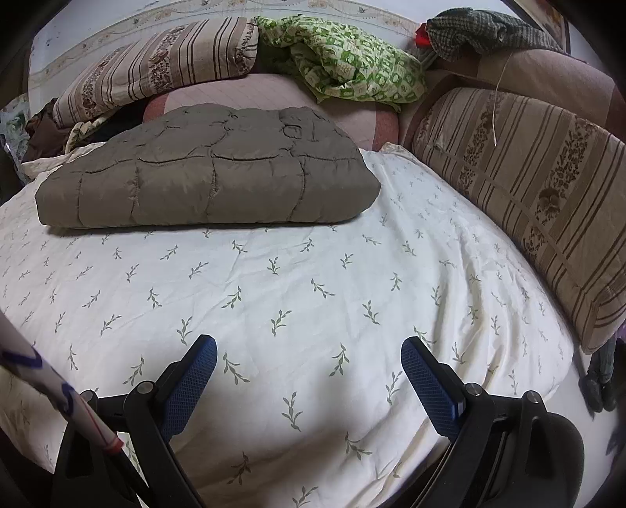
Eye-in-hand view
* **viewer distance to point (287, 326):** 0.20 m.
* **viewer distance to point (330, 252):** 0.28 m.
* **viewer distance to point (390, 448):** 0.13 m.
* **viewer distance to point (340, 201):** 0.30 m.
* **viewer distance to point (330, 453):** 0.13 m.
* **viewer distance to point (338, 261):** 0.27 m.
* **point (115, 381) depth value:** 0.13 m.
